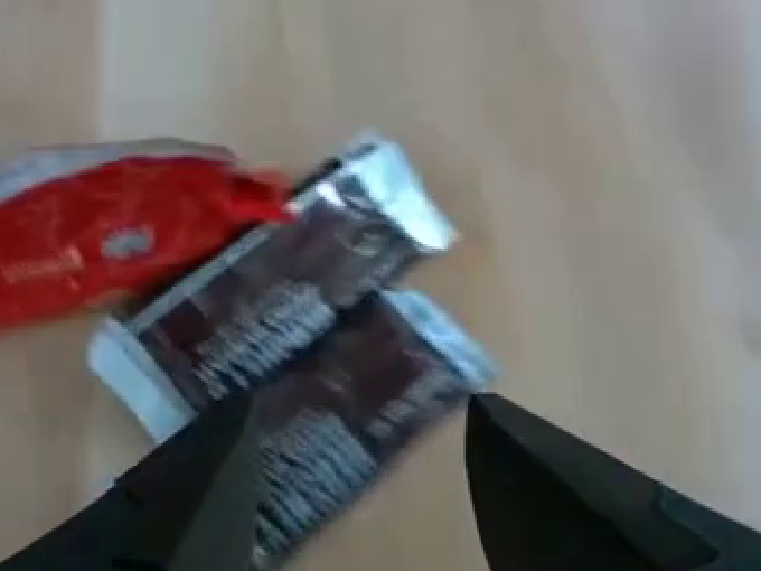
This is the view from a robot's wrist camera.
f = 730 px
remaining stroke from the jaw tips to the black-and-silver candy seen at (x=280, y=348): 1.4 inches
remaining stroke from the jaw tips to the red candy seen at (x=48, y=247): 1.6 inches
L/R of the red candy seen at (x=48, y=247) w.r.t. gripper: Left
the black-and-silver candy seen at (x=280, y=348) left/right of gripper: Left
